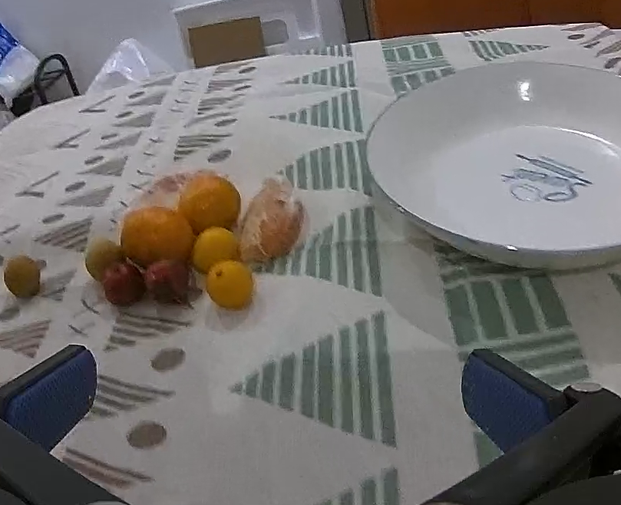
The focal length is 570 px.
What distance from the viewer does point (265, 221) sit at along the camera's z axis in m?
0.33

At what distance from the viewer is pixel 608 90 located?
1.112 ft

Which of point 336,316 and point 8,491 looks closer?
point 8,491

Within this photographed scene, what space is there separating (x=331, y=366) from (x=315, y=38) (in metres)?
1.63

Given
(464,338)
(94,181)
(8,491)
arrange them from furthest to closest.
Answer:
1. (94,181)
2. (464,338)
3. (8,491)

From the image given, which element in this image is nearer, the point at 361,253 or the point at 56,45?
the point at 361,253

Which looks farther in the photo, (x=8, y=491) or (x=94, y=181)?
(x=94, y=181)

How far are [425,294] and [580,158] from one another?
14.7cm

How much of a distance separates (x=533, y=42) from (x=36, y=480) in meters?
0.55

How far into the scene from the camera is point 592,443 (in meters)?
0.07

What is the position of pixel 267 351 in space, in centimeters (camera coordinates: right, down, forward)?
(-2.0, 4.7, 27.0)

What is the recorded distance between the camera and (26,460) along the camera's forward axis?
65 millimetres

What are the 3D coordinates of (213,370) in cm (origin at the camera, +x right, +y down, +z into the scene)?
(-4.6, 5.6, 26.7)

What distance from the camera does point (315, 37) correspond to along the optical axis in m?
1.72

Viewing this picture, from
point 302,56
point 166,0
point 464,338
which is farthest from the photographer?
point 166,0

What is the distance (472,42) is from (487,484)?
0.52m

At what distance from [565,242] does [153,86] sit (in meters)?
0.47

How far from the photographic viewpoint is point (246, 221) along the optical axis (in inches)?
13.47

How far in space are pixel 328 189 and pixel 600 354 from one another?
0.20m

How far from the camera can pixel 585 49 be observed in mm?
446

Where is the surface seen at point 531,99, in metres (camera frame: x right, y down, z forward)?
(0.154, -0.104, 0.367)

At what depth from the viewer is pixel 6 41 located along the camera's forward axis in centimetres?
174.7

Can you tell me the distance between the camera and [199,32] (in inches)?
67.39
